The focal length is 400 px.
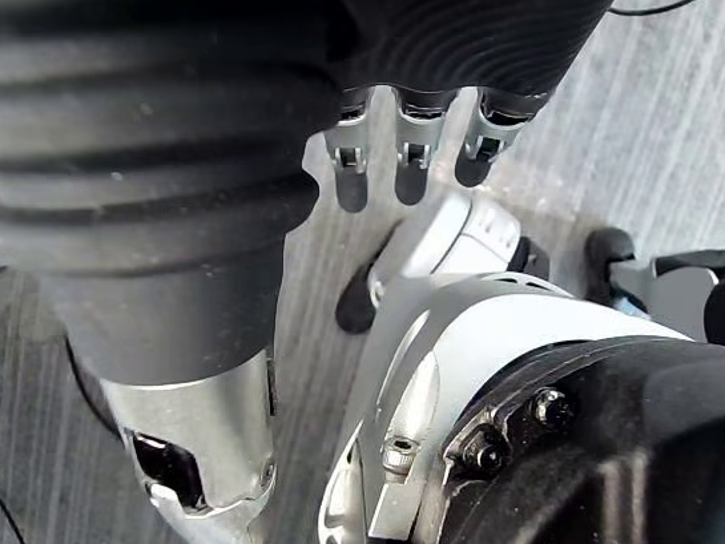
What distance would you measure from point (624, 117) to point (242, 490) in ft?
2.244

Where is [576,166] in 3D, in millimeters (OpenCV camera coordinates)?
(310, -151, 576)

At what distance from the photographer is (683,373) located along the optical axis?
0.076 meters

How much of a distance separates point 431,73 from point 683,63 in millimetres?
697

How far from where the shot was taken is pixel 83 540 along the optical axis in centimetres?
66.3

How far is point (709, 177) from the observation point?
573 mm

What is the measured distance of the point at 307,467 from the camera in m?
0.633

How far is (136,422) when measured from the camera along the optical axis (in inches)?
2.54

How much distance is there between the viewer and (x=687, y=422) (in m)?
0.066

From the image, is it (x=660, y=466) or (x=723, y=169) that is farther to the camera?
(x=723, y=169)

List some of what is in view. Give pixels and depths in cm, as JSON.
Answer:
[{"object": "floor", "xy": [707, 125], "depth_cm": 56.7}]

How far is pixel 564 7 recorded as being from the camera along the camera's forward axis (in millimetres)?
66

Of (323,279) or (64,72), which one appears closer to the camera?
(64,72)

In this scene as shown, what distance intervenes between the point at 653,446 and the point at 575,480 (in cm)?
1.5

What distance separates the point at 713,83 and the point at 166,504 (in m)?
0.790

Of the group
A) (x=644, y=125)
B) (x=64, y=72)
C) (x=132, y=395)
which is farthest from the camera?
(x=644, y=125)

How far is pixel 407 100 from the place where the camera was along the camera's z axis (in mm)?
137

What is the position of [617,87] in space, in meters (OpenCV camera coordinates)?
(0.361, -0.261, 0.565)
